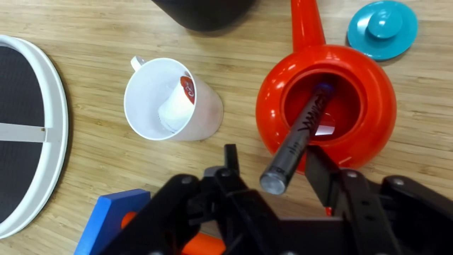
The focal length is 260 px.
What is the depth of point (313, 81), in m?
0.204
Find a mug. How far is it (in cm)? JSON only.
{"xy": [208, 110], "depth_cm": 24.4}
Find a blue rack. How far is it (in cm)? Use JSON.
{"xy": [104, 219], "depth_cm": 21.9}
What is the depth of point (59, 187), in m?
0.359
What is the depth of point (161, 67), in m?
0.237
